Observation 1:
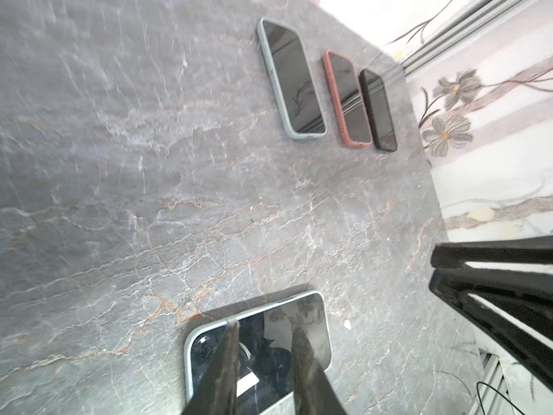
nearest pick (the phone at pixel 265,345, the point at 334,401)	point at 334,401
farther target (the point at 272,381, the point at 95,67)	point at 272,381
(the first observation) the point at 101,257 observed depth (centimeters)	15
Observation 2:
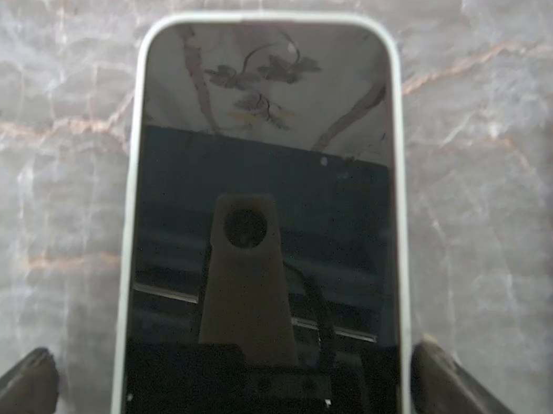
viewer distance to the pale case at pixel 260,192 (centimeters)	10
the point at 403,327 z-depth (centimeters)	10
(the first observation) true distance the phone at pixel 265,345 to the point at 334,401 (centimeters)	16
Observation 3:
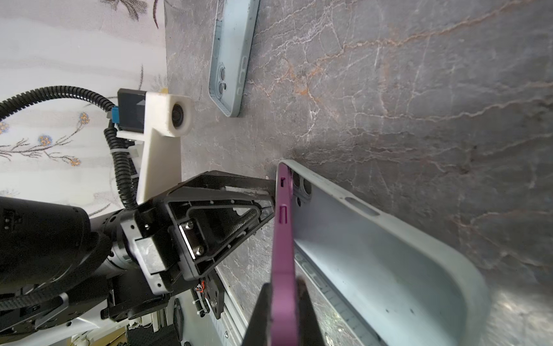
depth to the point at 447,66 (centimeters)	10
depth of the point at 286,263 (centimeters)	8
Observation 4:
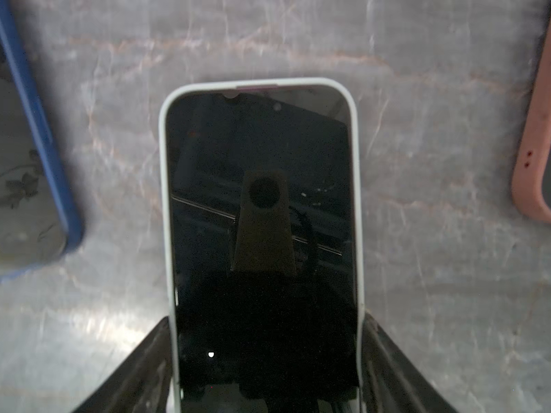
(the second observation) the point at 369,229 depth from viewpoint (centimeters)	10
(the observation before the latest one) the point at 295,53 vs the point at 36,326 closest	point at 295,53
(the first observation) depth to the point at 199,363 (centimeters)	17
